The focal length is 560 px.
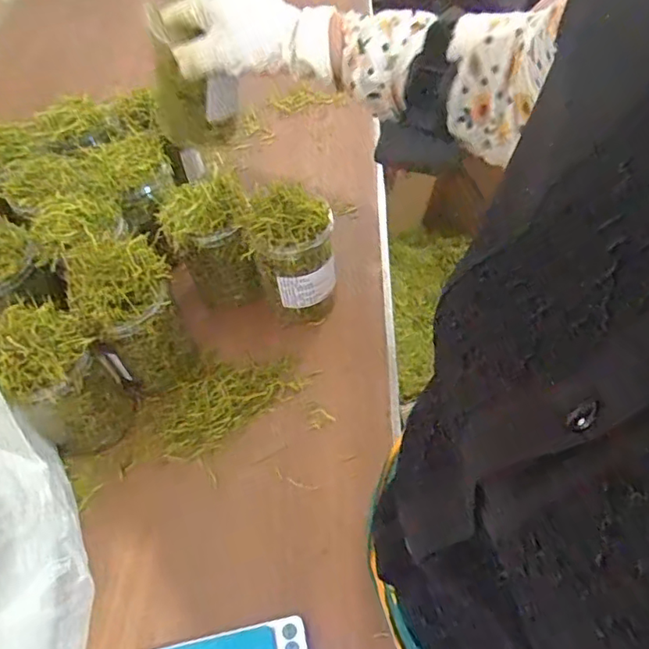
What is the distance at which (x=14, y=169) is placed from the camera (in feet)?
2.04

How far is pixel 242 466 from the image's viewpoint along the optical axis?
0.53 m

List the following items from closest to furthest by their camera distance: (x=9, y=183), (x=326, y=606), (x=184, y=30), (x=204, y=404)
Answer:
1. (x=326, y=606)
2. (x=184, y=30)
3. (x=204, y=404)
4. (x=9, y=183)

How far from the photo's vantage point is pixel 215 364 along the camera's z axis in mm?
595

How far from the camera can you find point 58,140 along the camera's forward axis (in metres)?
0.65

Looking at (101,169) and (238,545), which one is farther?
(101,169)

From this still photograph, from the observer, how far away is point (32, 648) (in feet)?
1.22

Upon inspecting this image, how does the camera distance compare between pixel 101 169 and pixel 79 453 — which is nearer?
pixel 79 453

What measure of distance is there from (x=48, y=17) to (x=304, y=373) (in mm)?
1036

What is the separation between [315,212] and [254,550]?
0.31 metres

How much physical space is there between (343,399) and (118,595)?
265 millimetres

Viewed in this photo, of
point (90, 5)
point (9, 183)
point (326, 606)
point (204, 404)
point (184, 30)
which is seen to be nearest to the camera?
point (326, 606)

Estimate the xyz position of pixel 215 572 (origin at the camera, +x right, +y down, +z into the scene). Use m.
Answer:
(-0.092, 0.210, 0.468)

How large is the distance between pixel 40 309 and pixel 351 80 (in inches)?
12.64

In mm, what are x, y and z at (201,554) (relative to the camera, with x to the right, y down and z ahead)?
(-107, 200, 482)

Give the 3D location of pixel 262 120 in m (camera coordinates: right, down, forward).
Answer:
(-0.091, -0.295, 0.817)

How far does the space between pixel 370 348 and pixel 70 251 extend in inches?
12.32

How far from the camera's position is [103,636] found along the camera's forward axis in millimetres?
455

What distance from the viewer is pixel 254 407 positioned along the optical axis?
21.99 inches

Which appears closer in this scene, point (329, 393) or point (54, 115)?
point (329, 393)

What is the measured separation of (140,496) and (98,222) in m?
0.27

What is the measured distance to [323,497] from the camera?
503mm

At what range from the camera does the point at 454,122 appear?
0.44 m
